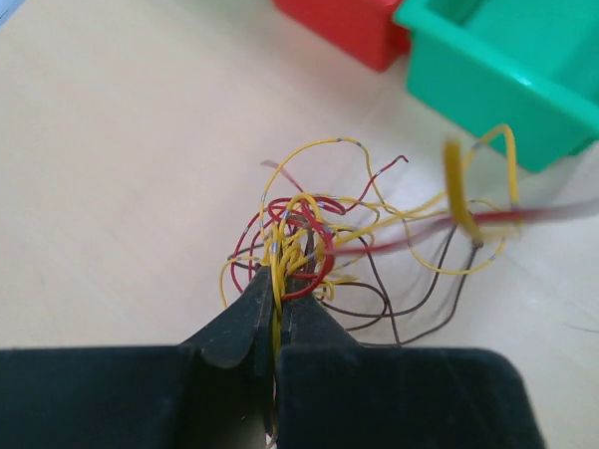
In this image, the depth of the spot at pixel (84,378) is roughly 0.032 meters.
The range from the camera to the spot at pixel (24,203) is 0.296 meters.
The estimated distance from the spot at pixel (24,203) to the spot at pixel (382,280) is 0.273 meters.
Looking through the camera, the spot at pixel (382,280) is about 0.245 meters away.
The range from the camera to the spot at pixel (530,34) is 0.260 meters.
The camera sees the spot at pixel (570,263) at a depth of 0.231 meters.
